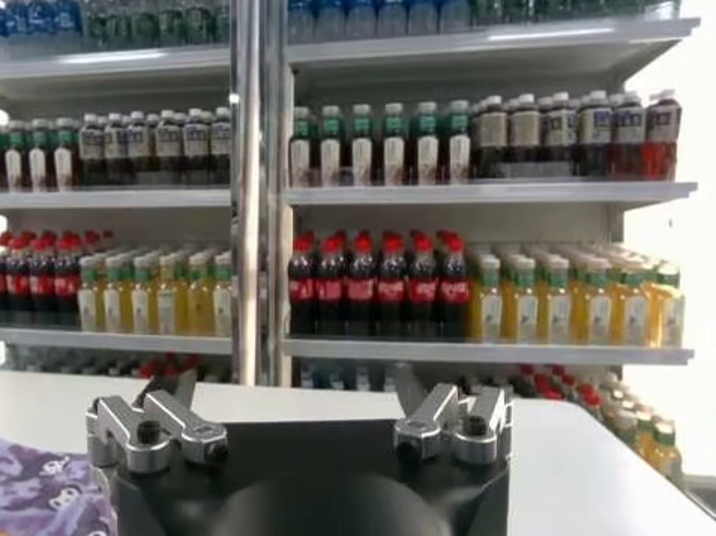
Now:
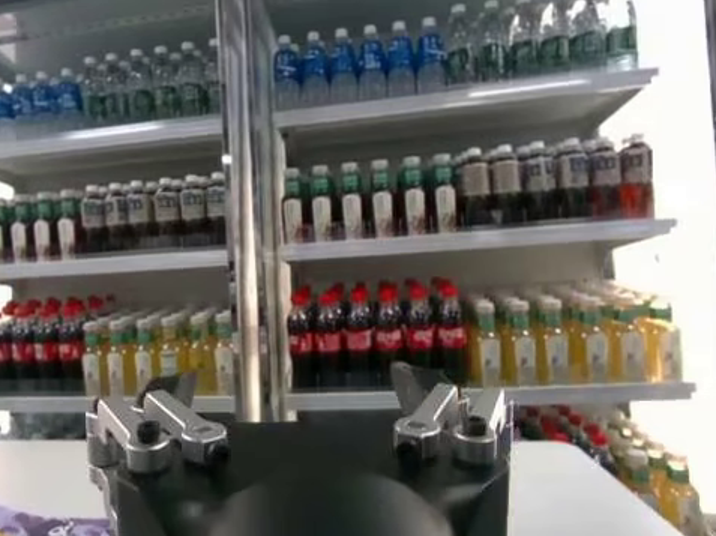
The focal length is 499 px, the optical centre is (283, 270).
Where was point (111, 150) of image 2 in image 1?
[111, 78]
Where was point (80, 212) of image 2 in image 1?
[77, 142]
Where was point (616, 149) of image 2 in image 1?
[643, 105]
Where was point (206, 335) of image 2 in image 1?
[205, 277]
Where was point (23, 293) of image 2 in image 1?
[18, 224]
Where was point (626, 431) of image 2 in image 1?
[617, 393]
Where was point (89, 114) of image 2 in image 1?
[88, 37]
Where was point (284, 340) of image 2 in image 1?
[284, 285]
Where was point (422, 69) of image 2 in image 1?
[446, 7]
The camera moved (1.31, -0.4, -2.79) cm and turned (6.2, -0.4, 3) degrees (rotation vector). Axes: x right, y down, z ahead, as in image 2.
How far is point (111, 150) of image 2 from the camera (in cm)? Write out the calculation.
Same point in image 1: (111, 78)
Lens distortion: small
Without the rotation = (111, 78) rotated by (-6.2, 0.4, -3) degrees = (113, 147)
Disparity in y = 147 - 150 = -3 px, too small to triangulate
Depth by eye ≈ 140.4 cm
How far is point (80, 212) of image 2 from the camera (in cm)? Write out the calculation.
Same point in image 1: (77, 142)
Lens distortion: small
Without the rotation = (77, 142) rotated by (-6.2, 0.4, -3) degrees = (80, 209)
Disparity in y = 209 - 212 = -3 px, too small to triangulate
Depth by eye ≈ 135.0 cm
